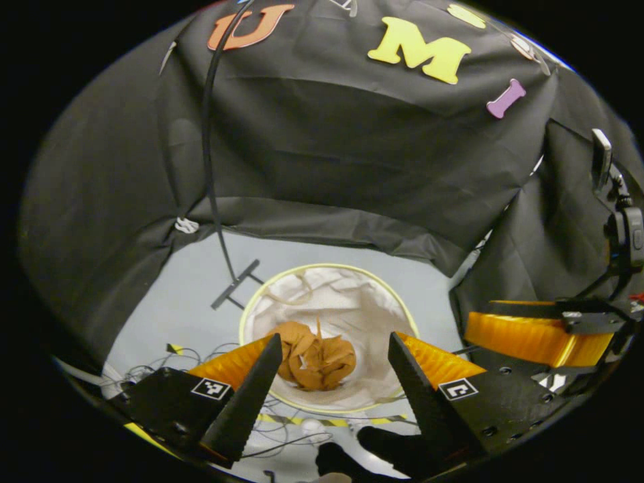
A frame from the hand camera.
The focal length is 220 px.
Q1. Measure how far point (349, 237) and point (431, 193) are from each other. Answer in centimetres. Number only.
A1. 43.5

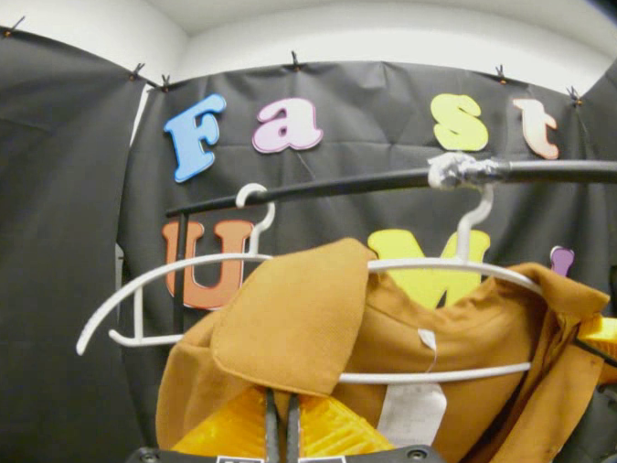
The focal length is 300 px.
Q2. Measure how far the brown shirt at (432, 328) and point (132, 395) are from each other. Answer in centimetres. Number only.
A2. 106.3

